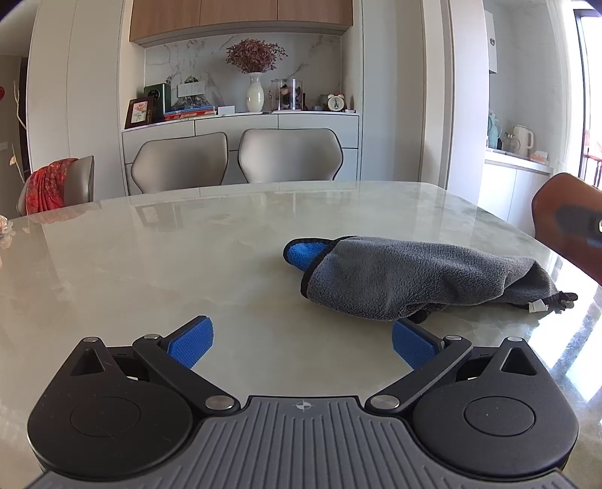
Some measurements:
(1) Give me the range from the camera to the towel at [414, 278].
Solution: 19.8 cm
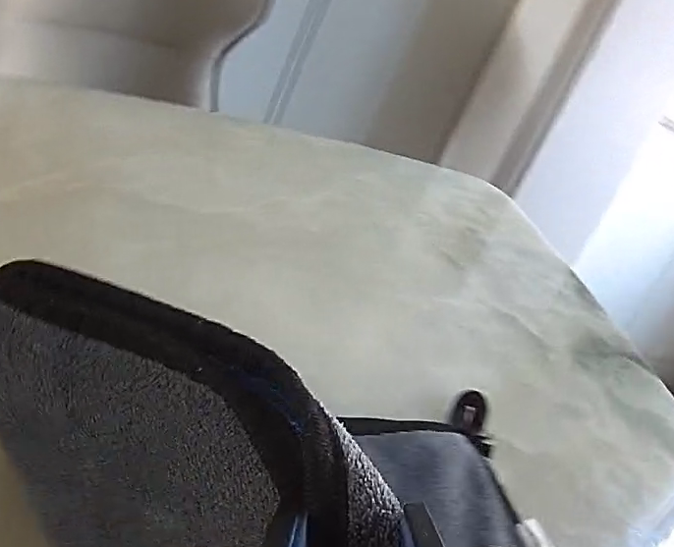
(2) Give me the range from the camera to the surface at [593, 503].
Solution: 32.3 cm
